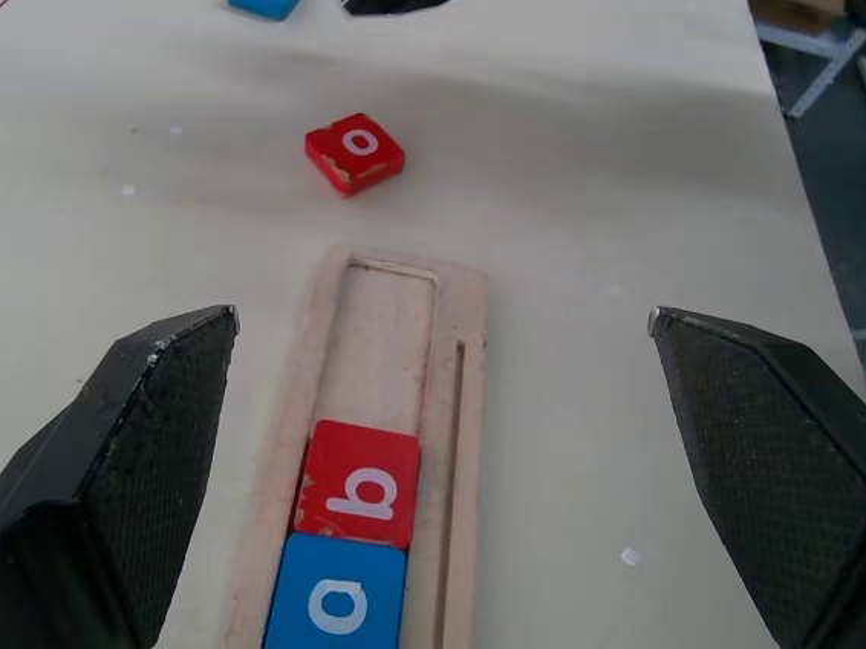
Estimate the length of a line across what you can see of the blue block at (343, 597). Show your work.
True size ≈ 3.2 cm
Edge pixels: (275, 589), (401, 605)
Size in pixels = √((401 - 275)² + (605 - 589)²) = 127 px
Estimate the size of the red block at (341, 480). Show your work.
True size ≈ 3.1 cm
Edge pixels: (303, 474), (414, 492)
Size in pixels = √((414 - 303)² + (492 - 474)²) = 112 px
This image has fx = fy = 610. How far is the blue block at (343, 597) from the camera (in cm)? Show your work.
Distance from the camera = focal length · true size / size in pixels = 610 · 3.2 / 127 = 15.4 cm
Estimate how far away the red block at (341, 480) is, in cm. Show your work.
Distance from the camera = focal length · true size / size in pixels = 610 · 3.1 / 112 = 16.9 cm
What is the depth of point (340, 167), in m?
0.231
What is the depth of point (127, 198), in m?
0.211
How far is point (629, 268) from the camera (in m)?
0.236
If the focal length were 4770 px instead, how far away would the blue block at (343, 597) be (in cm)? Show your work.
Distance from the camera = focal length · true size / size in pixels = 4770 · 3.2 / 127 = 120.2 cm
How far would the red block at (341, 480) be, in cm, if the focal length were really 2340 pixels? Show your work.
Distance from the camera = focal length · true size / size in pixels = 2340 · 3.1 / 112 = 64.8 cm
